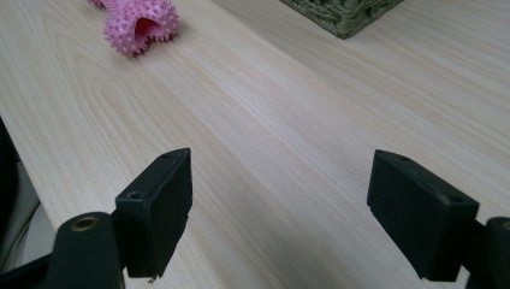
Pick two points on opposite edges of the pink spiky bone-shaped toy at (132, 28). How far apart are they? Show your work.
Real span ≈ 5.3 cm
Edge pixels: (105, 28), (177, 28)
Span in pixels = 177 - 105 = 72 px
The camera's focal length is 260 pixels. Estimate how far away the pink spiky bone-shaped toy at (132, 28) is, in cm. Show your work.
Distance from the camera = focal length · real span / span in pixels = 260 · 5.3 / 72 = 19.1 cm
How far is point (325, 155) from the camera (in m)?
0.15
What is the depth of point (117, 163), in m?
0.17
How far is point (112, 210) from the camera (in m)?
0.15
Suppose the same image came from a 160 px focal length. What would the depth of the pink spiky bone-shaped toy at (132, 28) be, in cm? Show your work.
Distance from the camera = focal length · real span / span in pixels = 160 · 5.3 / 72 = 11.8 cm
